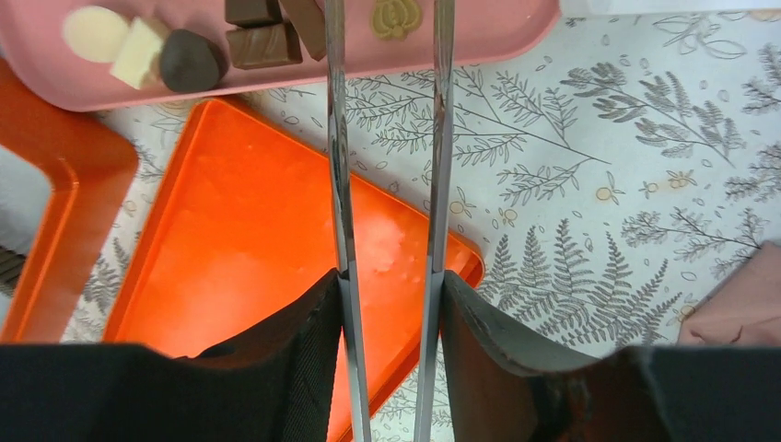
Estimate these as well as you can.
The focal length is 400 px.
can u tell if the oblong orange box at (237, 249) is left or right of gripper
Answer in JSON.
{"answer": "left"}
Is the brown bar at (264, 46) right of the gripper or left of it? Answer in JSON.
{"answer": "left"}
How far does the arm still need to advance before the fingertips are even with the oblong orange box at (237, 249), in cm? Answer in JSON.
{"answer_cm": 8.1}
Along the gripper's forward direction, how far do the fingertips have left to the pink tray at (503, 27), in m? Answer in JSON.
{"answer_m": 0.131}
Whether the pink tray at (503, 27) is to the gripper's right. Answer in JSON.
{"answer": true}
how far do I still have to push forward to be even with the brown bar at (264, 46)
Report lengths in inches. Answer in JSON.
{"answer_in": 4.8}
